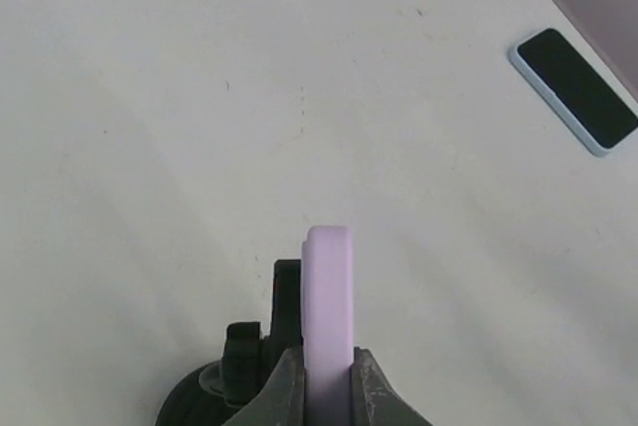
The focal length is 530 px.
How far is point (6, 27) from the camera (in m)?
0.436
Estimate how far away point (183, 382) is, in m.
0.366
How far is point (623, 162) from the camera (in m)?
0.548
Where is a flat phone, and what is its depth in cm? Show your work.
Position in the image: (573, 89)
Edges: (529, 38), (619, 141)
Span in the image = sqrt((619 - 529)^2 + (141 - 38)^2) = 137 px
True span: about 14.5 cm
Distance from the camera = focal length * true span / span in the image = 530 * 14.5 / 137 = 56.1 cm
